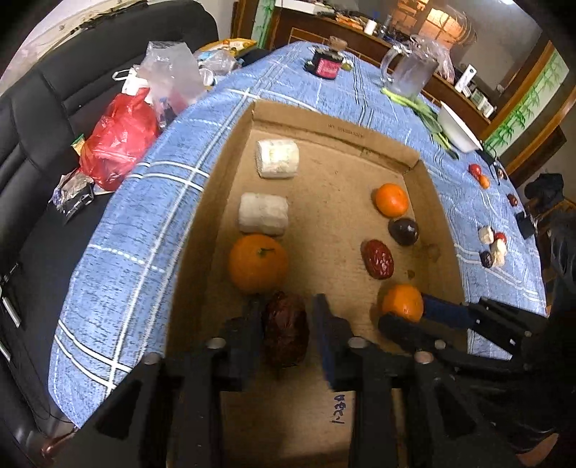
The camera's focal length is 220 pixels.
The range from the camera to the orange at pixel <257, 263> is 11.6 centimeters.
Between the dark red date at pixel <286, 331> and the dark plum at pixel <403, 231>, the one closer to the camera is the dark red date.
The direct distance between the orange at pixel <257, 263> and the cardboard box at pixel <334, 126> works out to 17.2 centimeters.
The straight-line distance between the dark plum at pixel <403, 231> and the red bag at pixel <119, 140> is 58.6 centimeters.
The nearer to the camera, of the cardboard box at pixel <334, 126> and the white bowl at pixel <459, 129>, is the cardboard box.
